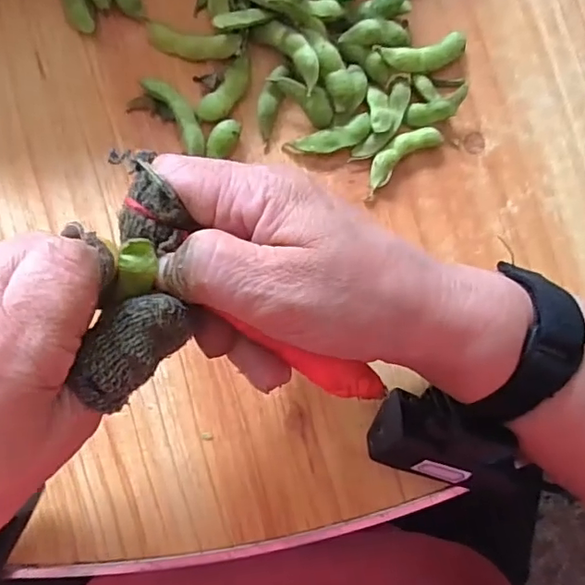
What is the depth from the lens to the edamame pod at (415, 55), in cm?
29.4
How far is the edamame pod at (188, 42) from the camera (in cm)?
28.3
